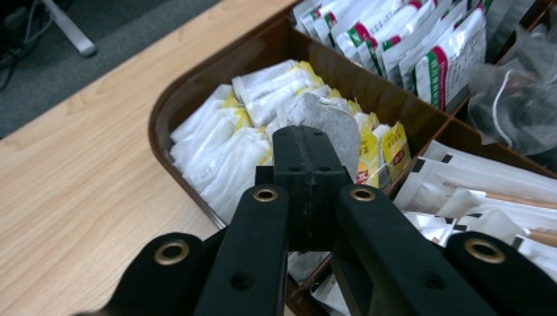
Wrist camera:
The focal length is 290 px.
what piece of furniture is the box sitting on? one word Table
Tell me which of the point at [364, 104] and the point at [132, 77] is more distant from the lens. The point at [132, 77].
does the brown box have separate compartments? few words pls Yes, it's divided up
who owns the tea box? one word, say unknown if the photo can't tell Unknown
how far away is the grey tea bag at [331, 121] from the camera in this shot 162 mm.
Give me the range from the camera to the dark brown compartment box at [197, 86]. 177 mm.
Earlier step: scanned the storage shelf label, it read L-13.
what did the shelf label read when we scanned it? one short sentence The shelf label read L-13.
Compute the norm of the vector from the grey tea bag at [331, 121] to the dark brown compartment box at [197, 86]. 85 mm.
